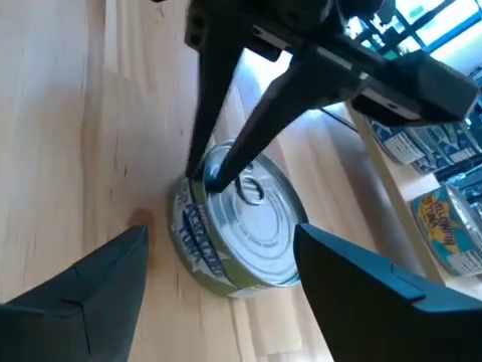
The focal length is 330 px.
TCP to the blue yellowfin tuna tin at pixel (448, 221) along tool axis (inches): 6
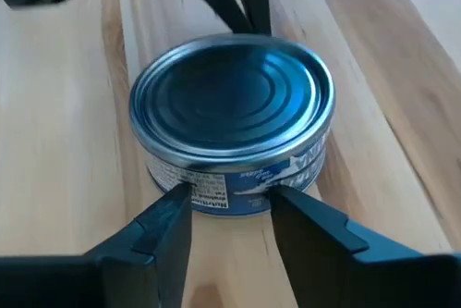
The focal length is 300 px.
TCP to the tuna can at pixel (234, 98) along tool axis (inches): 1
